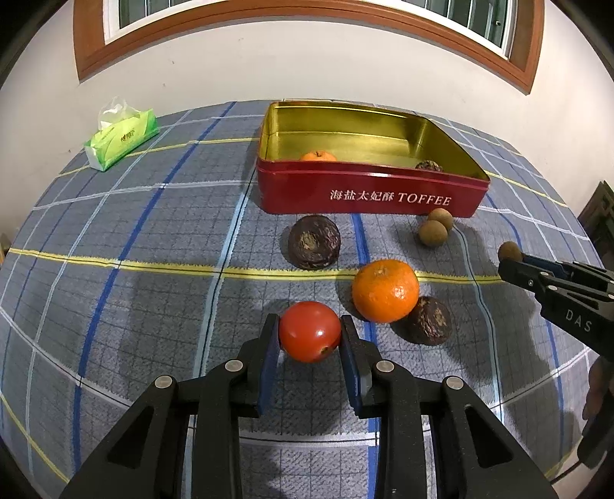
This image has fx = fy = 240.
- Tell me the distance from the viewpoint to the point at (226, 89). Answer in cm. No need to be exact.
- The depth is 49 cm.
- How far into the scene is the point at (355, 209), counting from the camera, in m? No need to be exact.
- Depth: 0.20 m.
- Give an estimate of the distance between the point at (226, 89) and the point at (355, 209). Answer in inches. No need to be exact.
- My estimate is 23 in.
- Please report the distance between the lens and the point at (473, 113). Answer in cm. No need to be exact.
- I'd say 53 cm.
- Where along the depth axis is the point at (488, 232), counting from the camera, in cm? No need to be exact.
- Estimated at 21 cm.
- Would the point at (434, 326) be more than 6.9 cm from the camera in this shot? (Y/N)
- Y
